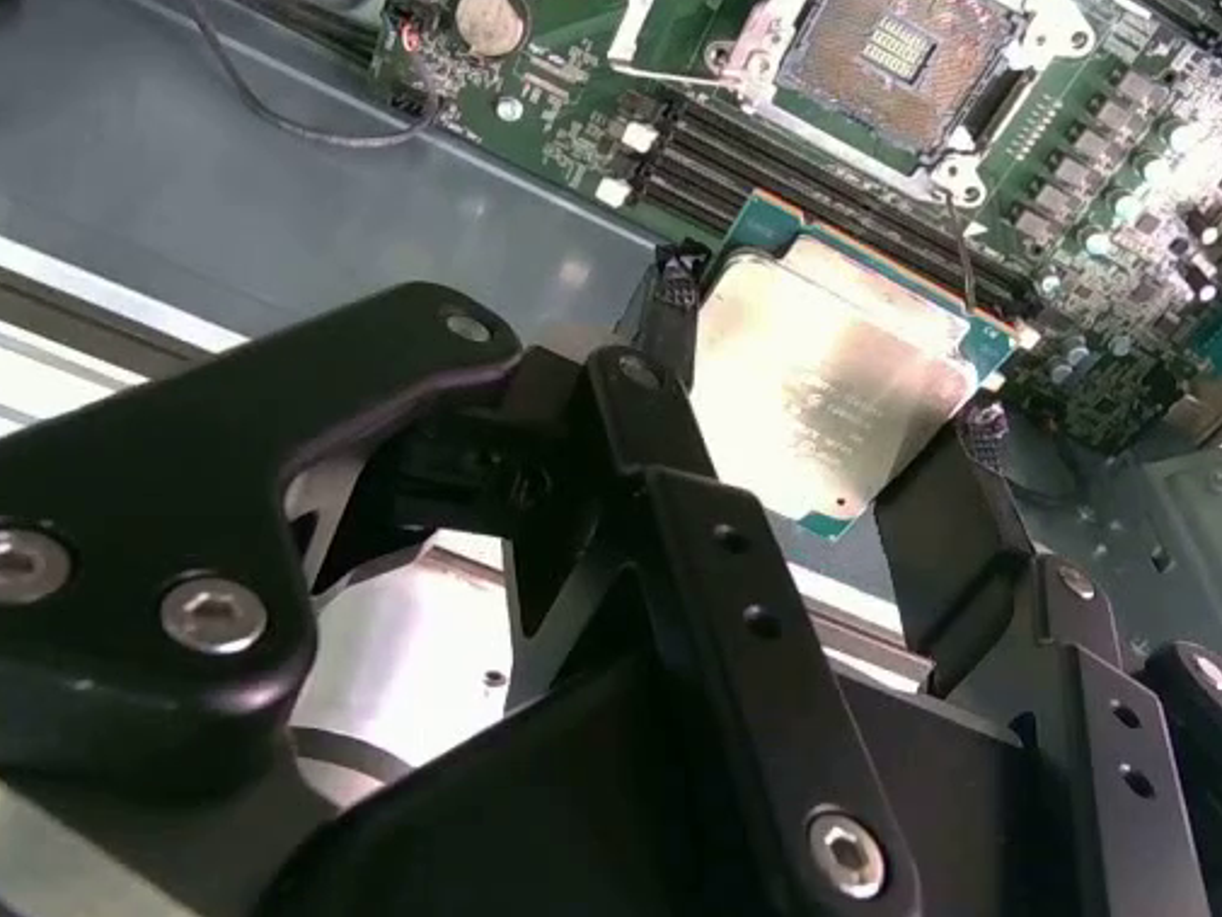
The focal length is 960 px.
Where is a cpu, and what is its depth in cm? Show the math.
Location: (826, 395)
Opposite edges: (699, 305), (927, 442)
Apparent size = sqrt((927 - 699)^2 + (442 - 305)^2) = 266 px
Actual size ≈ 4.3 cm
Depth = focal length * actual size / apparent size = 960 * 4.3 / 266 = 15.5 cm
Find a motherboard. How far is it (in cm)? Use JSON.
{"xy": [1131, 124], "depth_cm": 30.4}
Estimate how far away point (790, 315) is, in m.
0.146
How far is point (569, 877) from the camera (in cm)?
6.3
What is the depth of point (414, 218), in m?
0.271
